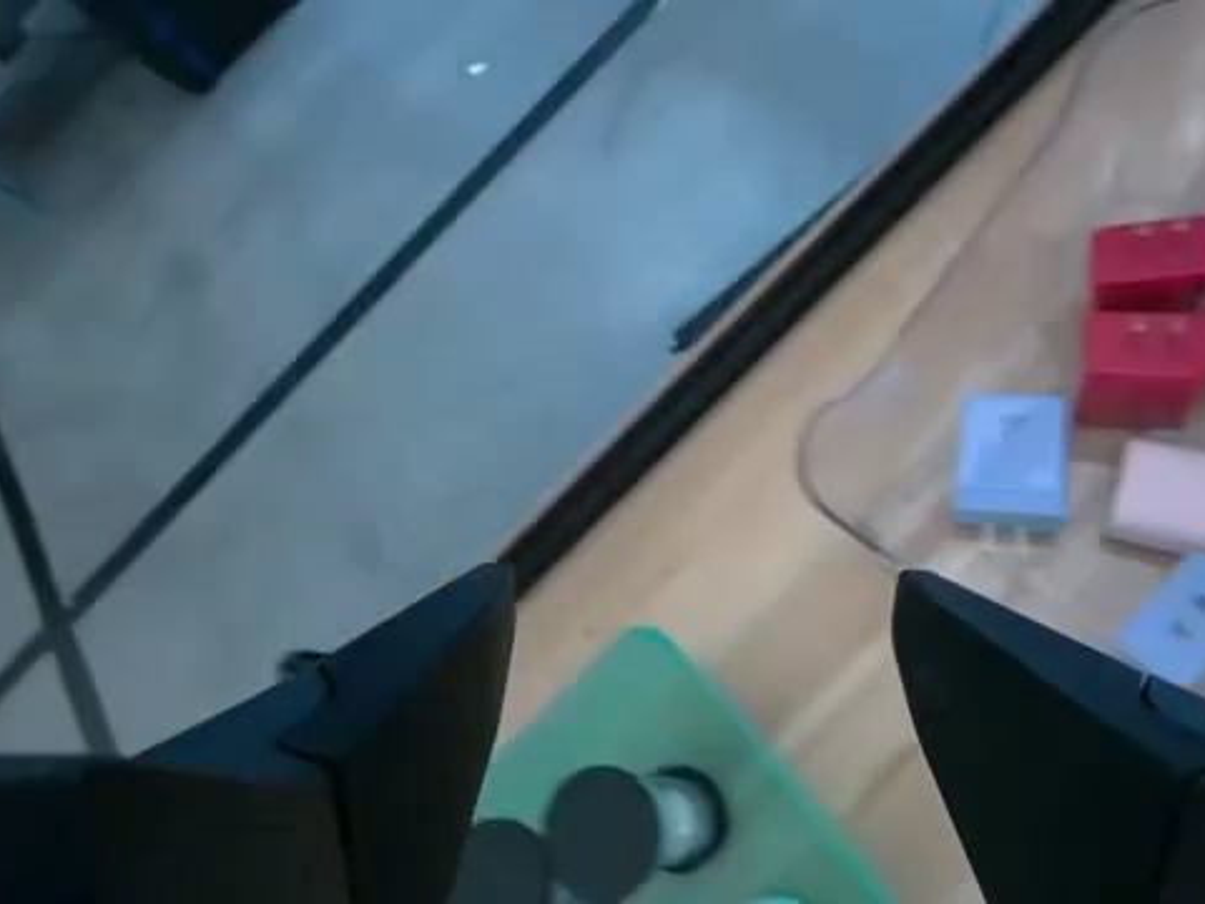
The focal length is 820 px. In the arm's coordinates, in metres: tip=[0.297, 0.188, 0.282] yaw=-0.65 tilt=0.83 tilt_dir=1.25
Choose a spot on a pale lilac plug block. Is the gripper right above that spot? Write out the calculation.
Pale lilac plug block: at (1178, 513)
Where the gripper would land: (873, 756)
Offset right in the picture ≈ 0.134 m
Offset up in the picture ≈ 0.085 m
Picture right, in the arm's axes = (cos(yaw), sin(yaw)) = (cos(-0.65), sin(-0.65)) = (0.796, -0.605)
Picture up, in the arm's axes = (-sin(yaw), cos(yaw)) = (0.605, 0.796)
Move = offset right · picture right + offset up · picture up = 0.134 · (0.796, -0.605) + 0.085 · (0.605, 0.796) = (0.158, -0.013) m
Goal = tip + move = (0.297, 0.188) + (0.158, -0.013) = (0.455, 0.175) m
Length of the move = √(0.158² + (-0.013)²) = 0.159 m
Lined up (within 0.02 m)? 0.159 ≥ 0.02, so no
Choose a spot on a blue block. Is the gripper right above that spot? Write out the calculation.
Blue block: at (1010, 475)
Where the gripper would land: (873, 756)
Offset right in the picture ≈ 0.075 m
Offset up in the picture ≈ 0.110 m
Picture right, in the arm's axes = (cos(yaw), sin(yaw)) = (cos(-0.65), sin(-0.65)) = (0.796, -0.605)
Picture up, in the arm's axes = (-sin(yaw), cos(yaw)) = (0.605, 0.796)
Move = offset right · picture right + offset up · picture up = 0.075 · (0.796, -0.605) + 0.110 · (0.605, 0.796) = (0.126, 0.042) m
Goal = tip + move = (0.297, 0.188) + (0.126, 0.042) = (0.423, 0.230) m
Length of the move = √(0.126² + 0.042²) = 0.133 m
Lined up (within 0.02 m)? 0.133 ≥ 0.02, so no
